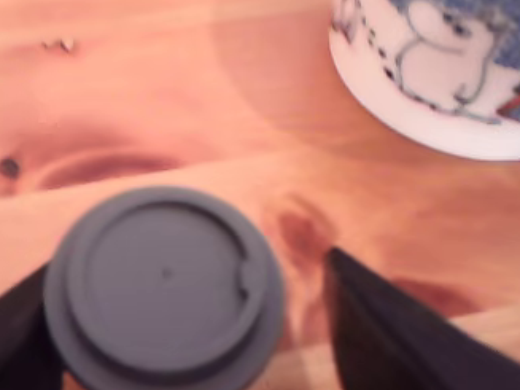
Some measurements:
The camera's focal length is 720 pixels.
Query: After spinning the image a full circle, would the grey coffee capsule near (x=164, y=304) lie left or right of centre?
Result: left
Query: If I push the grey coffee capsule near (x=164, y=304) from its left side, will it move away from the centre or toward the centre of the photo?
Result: toward the centre
